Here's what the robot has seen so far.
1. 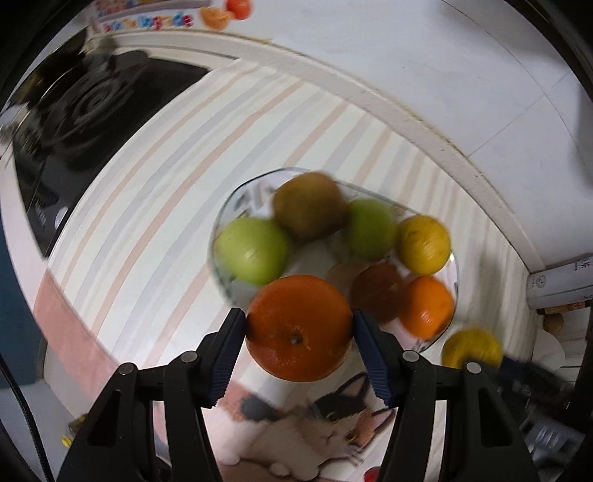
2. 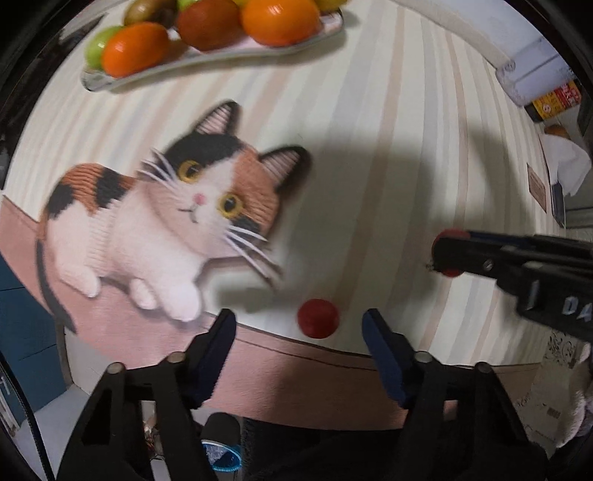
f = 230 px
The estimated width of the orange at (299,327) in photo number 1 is 54 mm.
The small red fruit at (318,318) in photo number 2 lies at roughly 129 mm from the camera.
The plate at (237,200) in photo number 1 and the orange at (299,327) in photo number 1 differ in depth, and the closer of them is the orange.
